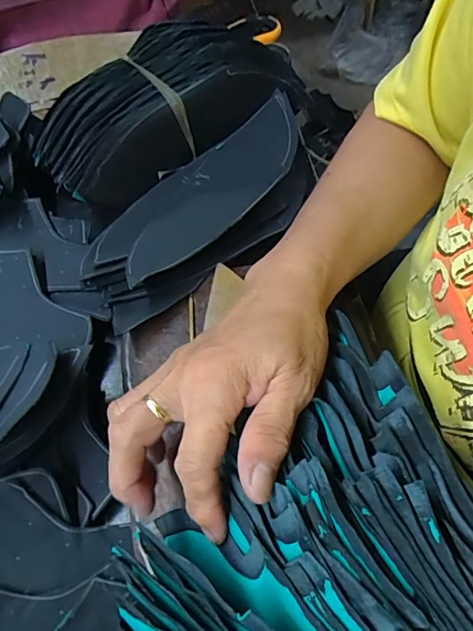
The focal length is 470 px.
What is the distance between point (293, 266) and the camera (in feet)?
0.880

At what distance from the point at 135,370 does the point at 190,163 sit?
7.60 inches

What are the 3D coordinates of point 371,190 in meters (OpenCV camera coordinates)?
(0.088, -0.081, 0.311)

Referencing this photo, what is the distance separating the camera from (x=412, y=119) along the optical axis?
1.025 feet

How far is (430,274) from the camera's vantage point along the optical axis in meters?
0.289

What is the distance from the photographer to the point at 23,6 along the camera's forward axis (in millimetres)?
472

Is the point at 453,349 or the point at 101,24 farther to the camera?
the point at 101,24

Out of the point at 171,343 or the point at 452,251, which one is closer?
the point at 452,251

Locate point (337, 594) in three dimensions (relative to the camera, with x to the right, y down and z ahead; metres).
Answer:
(0.039, 0.106, 0.171)

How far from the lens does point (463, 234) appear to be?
0.250 meters

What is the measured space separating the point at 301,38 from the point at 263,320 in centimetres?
173.3

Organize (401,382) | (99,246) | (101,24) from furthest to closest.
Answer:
(101,24) → (99,246) → (401,382)

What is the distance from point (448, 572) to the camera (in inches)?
6.75

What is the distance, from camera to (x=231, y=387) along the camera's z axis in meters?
0.219

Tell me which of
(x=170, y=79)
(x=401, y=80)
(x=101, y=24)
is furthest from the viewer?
(x=101, y=24)

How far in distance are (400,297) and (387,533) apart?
241 millimetres

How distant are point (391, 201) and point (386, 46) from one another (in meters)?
1.443

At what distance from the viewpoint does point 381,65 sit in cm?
152.0

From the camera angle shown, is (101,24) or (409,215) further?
(101,24)

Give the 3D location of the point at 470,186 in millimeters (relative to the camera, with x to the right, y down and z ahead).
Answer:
(122, -66, 248)

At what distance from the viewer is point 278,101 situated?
0.424m

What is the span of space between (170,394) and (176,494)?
9.1 centimetres

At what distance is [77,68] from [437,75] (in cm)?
37.2
